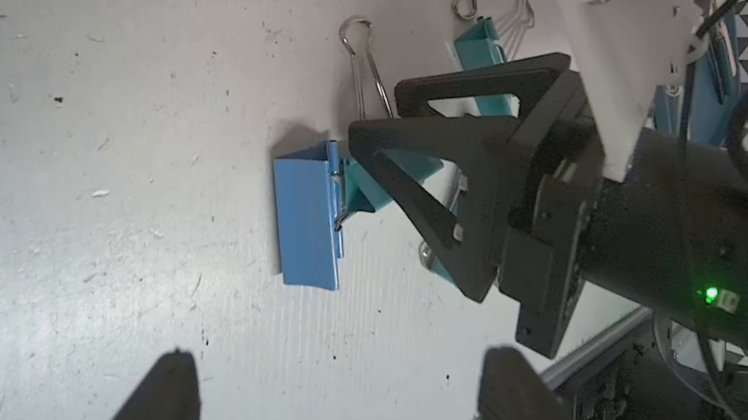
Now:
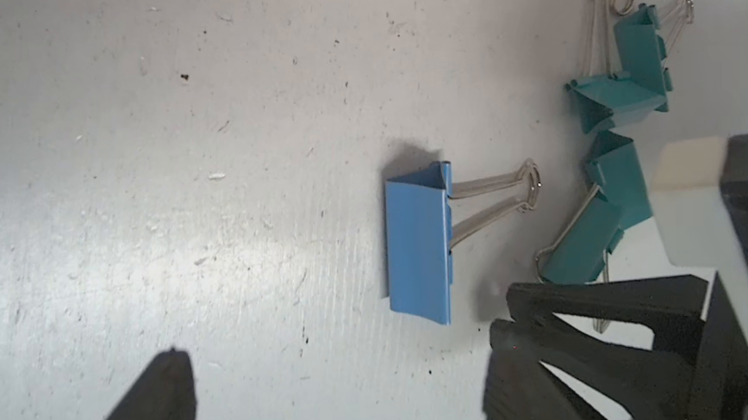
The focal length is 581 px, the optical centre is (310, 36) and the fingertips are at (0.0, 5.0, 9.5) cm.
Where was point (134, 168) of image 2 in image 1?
[11, 194]
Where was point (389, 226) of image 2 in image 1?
[279, 207]
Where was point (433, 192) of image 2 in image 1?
[319, 165]
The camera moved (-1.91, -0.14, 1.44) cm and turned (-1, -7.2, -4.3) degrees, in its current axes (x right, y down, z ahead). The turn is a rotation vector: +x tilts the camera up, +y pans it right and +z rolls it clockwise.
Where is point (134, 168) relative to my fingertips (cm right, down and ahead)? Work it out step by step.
Same point in image 1: (11, 194)
Lens distortion: small
With the camera's turn undone = (11, 194) rotated by (1, 7.2, 4.3) degrees = (89, 156)
Disparity in x = 89 - 134 = -45 px
Pixels from centre = 89 - 310 = -221 px
Depth = (focal length * move right - pixels from centre * move ahead) / disparity = (581 * (-1.91) - (-221) * 1.44) / (-45) = (-1109.71 - (-318.24)) / (-45) = -791.47 / (-45) = 17.6 cm
Right of the camera ~ -5.4 cm
Down from the camera ~ 3.8 cm
Offset = (right, down, depth) - fingertips = (-5.4, 3.8, 17.6) - (0.0, 5.0, 9.5) = (-5.4, -1.2, 8.1) cm
Between the fingers? no
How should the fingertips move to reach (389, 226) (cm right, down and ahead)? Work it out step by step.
Same point in image 1: (279, 207)
Lens distortion: small
With the camera's turn undone = (279, 207) rotated by (1, 7.2, 4.3) degrees = (340, 196)
Disparity in x = 340 - 389 = -49 px
Pixels from centre = 340 - 310 = 30 px
Depth = (focal length * move right - pixels from centre * move ahead) / disparity = (581 * (-1.91) - 30 * 1.44) / (-49) = (-1109.71 - 43.2) / (-49) = -1152.91 / (-49) = 23.5 cm
Right of the camera ~ 3.2 cm
Down from the camera ~ 7.1 cm
Offset = (right, down, depth) - fingertips = (3.2, 7.1, 23.5) - (0.0, 5.0, 9.5) = (3.2, 2.1, 14.0) cm
Between the fingers? no
